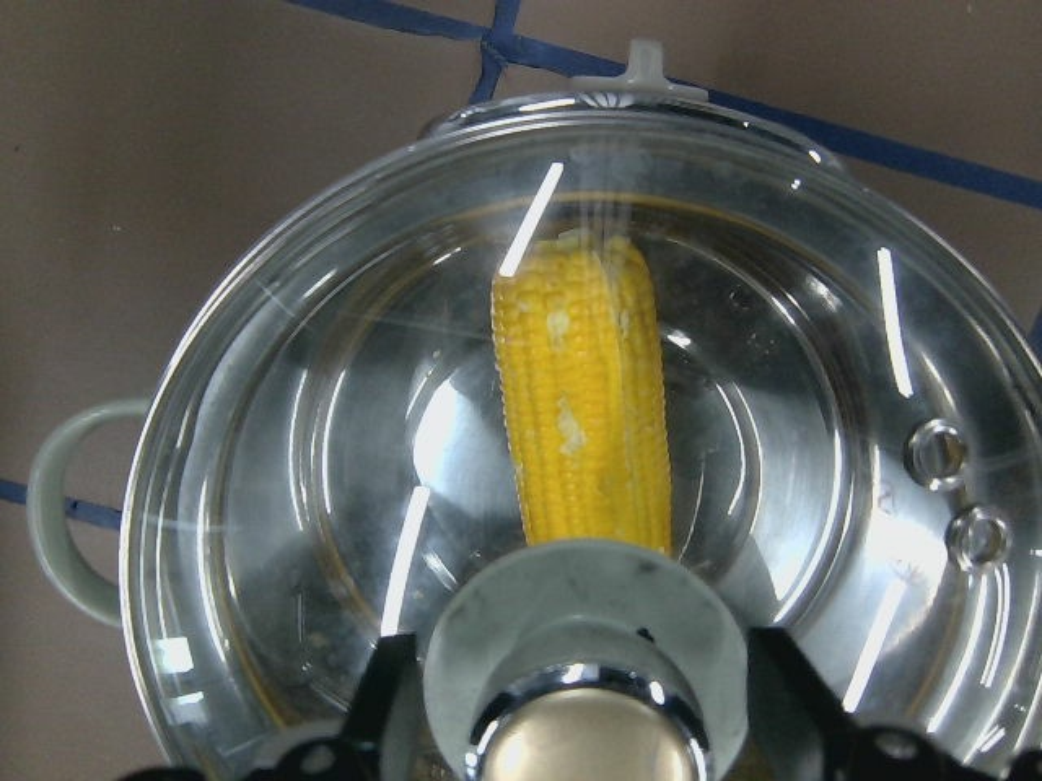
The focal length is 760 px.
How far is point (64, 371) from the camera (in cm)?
33.1
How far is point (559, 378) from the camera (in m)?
0.223
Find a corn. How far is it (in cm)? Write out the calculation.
Pixel: (573, 316)
Endpoints: (503, 404), (663, 389)
Size in the image = √((663 - 503)² + (404 - 389)²) = 161 px
Actual size ≈ 5.0 cm
Distance from the camera = focal length × actual size / size in the image = 760 × 5.0 / 161 = 23.6 cm
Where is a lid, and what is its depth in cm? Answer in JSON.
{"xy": [323, 475], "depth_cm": 26.2}
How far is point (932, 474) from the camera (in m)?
0.207
